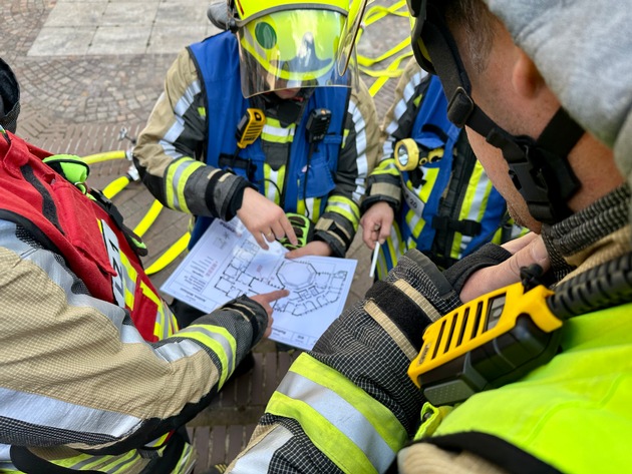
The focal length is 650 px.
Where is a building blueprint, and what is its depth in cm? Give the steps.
Location: (263, 274)
Opposite edges: (183, 260), (343, 304)
Size in the image = √((343 - 183)² + (304 - 260)²) = 166 px
Actual size ≈ 39.9 cm
Depth = focal length × actual size / size in the image = 650 × 39.9 / 166 = 156.2 cm
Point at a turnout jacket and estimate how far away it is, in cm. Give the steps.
Location: (275, 154)
Opposite edges: (150, 116), (365, 176)
Size in the image = √((365 - 150)² + (176 - 116)²) = 223 px
Actual size ≈ 51.8 cm
Depth = focal length × actual size / size in the image = 650 × 51.8 / 223 = 151.0 cm
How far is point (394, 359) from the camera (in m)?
0.94
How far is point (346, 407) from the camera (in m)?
0.92
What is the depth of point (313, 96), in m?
1.51
